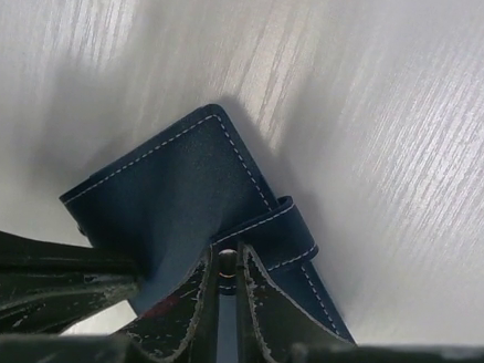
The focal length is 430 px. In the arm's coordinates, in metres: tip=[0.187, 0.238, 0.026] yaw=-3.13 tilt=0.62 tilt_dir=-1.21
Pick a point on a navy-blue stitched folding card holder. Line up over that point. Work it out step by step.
Navy-blue stitched folding card holder: pixel (189, 192)
Going straight down, the gripper lands at: (240, 236)
Gap right in the image ≈ -0.016 m
Gap up in the image ≈ 0.019 m
Image right, in the arm's axes = (cos(yaw), sin(yaw)) = (cos(-3.13), sin(-3.13)) = (-1.000, -0.012)
Image up, in the arm's axes = (-sin(yaw), cos(yaw)) = (0.012, -1.000)
Move = gap right × image right + gap up × image up = -0.016 × (-1.000, -0.012) + 0.019 × (0.012, -1.000) = (0.016, -0.019) m
New position = tip + move = (0.187, 0.238) + (0.016, -0.019) = (0.203, 0.219) m
Length of the move = √(0.016² + (-0.019)²) = 0.025 m
Lined up before moving (within 0.02 m)? 0.025 ≥ 0.02, so no
